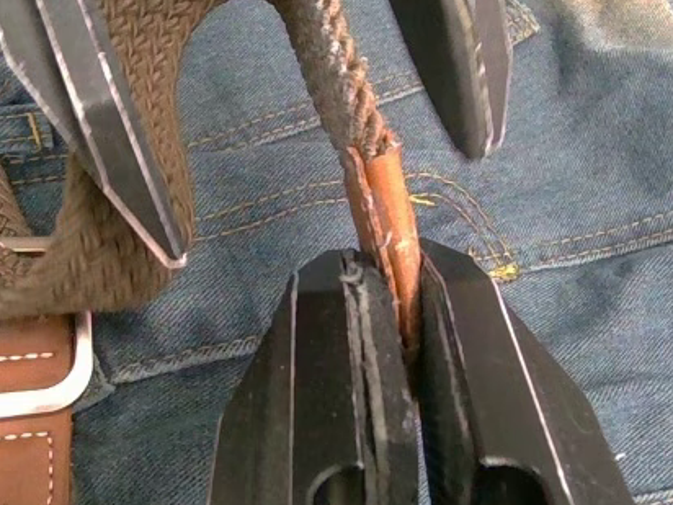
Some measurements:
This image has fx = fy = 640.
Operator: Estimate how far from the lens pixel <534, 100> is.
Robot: 23 cm
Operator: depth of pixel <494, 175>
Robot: 21 cm
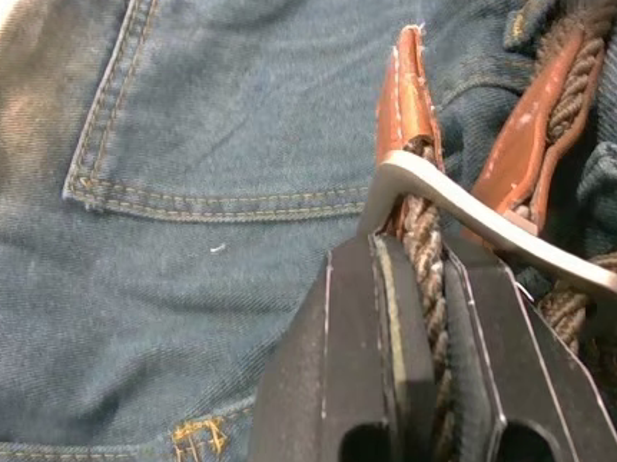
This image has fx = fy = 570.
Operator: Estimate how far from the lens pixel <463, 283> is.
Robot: 7 cm
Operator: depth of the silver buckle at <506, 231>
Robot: 8 cm
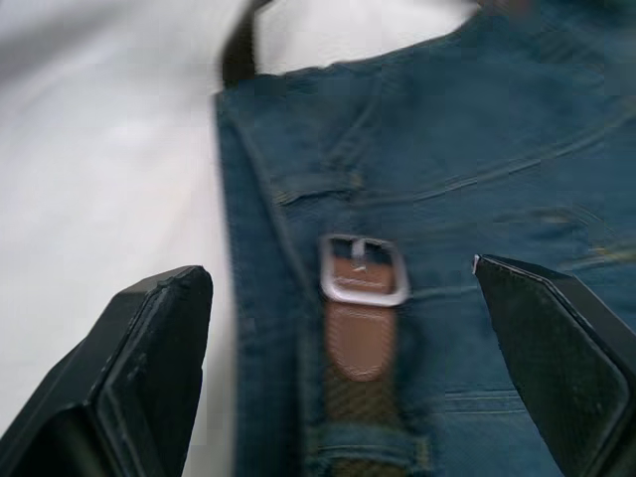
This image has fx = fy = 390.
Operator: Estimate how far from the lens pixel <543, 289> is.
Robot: 7 cm
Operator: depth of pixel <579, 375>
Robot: 6 cm
